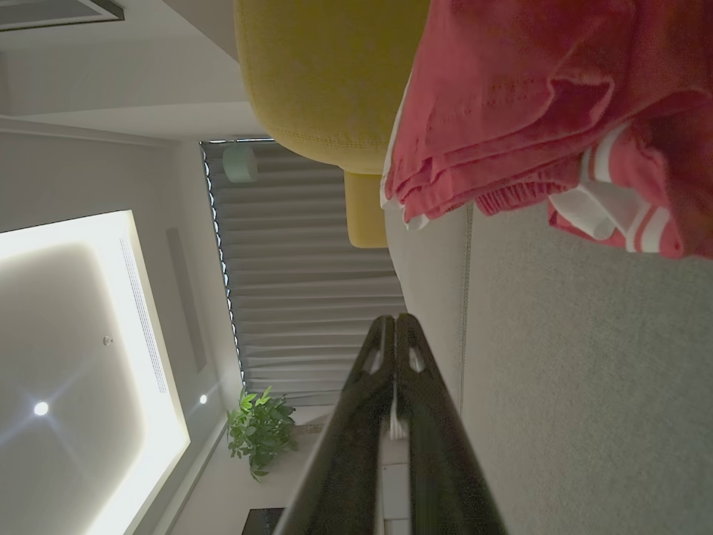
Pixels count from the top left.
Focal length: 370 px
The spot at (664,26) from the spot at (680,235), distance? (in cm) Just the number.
6.1
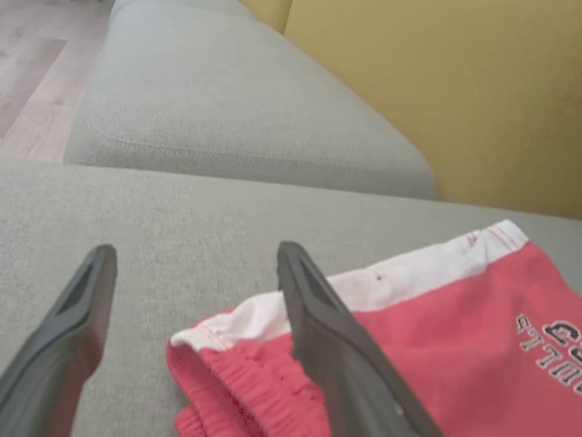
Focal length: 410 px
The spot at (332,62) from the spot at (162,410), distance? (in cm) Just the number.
109.7
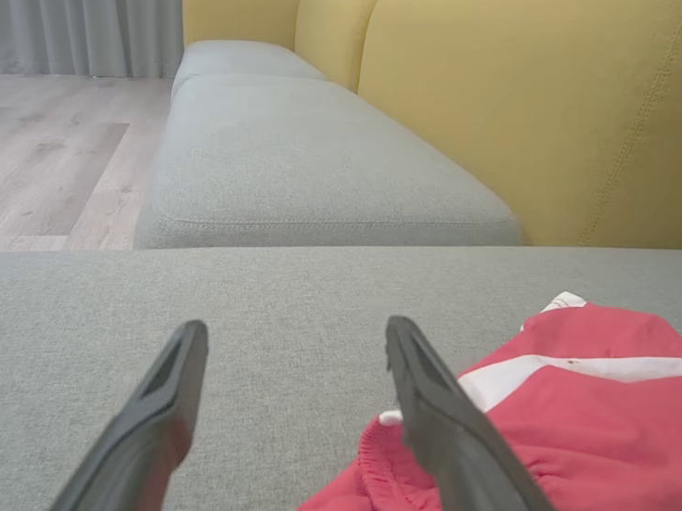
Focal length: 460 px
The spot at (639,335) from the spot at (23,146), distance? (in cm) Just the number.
212.5
